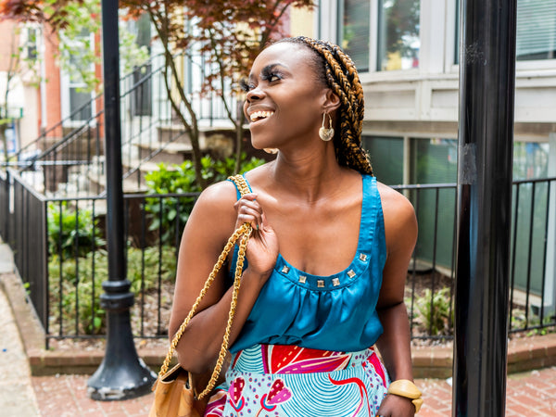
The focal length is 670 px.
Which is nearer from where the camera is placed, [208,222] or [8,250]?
[208,222]

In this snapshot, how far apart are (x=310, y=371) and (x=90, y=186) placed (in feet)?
34.3

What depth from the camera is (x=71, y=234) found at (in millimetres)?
8438

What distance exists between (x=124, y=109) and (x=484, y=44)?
13.2m

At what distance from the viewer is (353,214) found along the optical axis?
73.4 inches

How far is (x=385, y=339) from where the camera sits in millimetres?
2004

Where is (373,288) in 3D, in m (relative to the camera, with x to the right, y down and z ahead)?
(0.26, 0.22, 1.82)

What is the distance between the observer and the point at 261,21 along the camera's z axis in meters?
7.21

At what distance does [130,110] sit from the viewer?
14.5 m

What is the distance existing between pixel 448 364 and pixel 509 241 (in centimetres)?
404

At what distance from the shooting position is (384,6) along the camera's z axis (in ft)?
27.1

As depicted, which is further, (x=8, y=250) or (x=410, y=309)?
(x=8, y=250)

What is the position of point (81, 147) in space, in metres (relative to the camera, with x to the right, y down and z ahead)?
(-4.15, -1.28, 14.19)

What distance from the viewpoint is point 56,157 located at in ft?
48.8

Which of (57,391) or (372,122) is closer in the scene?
(57,391)

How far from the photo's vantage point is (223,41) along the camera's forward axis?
7070 mm

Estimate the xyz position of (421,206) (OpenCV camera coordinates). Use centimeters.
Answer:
(172, -3, 808)

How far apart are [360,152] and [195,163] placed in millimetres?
5914

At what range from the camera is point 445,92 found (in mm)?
6945

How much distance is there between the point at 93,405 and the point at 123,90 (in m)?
10.8

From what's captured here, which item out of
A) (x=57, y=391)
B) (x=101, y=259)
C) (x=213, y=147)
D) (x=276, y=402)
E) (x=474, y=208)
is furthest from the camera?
(x=213, y=147)

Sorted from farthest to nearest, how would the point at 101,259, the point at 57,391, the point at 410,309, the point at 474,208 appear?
1. the point at 101,259
2. the point at 410,309
3. the point at 57,391
4. the point at 474,208

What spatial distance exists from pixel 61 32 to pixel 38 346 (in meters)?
11.6
